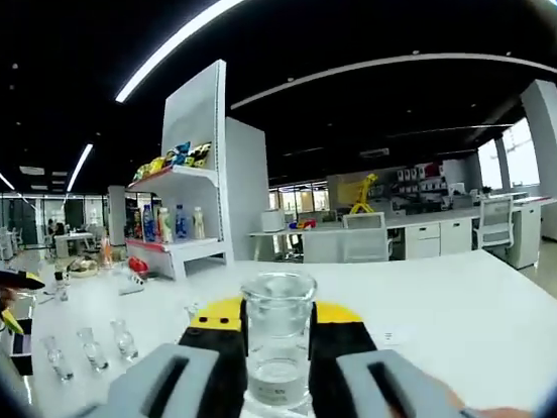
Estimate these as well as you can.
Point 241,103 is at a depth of 299 cm.
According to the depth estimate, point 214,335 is 7 cm from the camera.
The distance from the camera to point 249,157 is 354 cm.
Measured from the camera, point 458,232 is 163 cm away.
